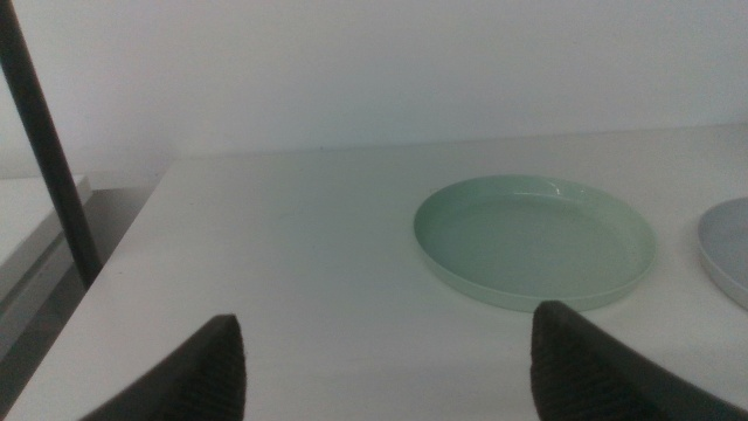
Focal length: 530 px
Q: how much do we shift the wrist sideways to center the fingers on the mint green bowl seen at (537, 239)
A. right by 130 millimetres
B. left by 130 millimetres
A: A
Q: Is the dark pole positioned to the left or right of the gripper in this frame?
A. right
B. left
A: B
